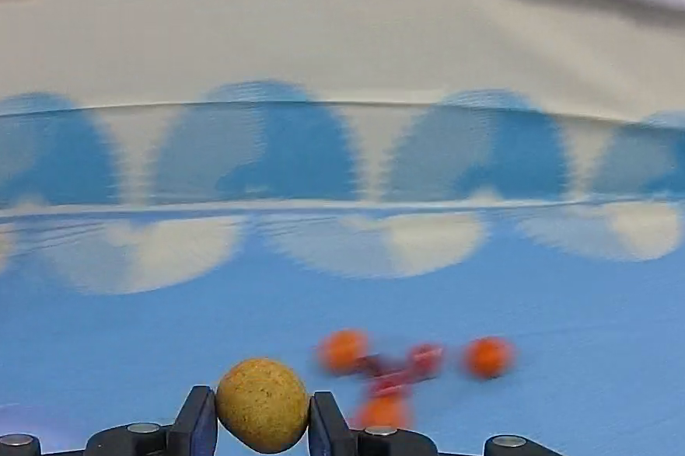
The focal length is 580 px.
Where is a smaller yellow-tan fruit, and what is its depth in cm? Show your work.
Location: (263, 405)
Opposite edges: (229, 369), (299, 439)
Size in the image = sqrt((299 - 229)**2 + (439 - 369)**2) = 99 px
True size ~ 2.5 cm
Depth = focal length * true size / size in the image = 580 * 2.5 / 99 = 14.6 cm
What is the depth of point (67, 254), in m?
0.718
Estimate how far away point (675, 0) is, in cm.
61.9
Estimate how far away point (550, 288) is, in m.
0.560
